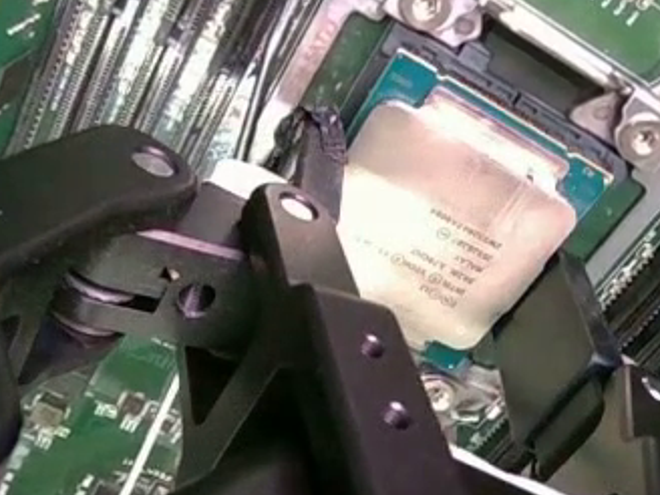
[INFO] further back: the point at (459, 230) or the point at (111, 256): point at (459, 230)
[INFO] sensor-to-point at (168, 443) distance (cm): 19.7
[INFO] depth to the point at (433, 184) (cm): 14.4
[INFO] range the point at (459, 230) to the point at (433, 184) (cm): 1.0
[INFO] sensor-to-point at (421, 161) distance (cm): 14.3
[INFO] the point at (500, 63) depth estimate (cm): 14.3
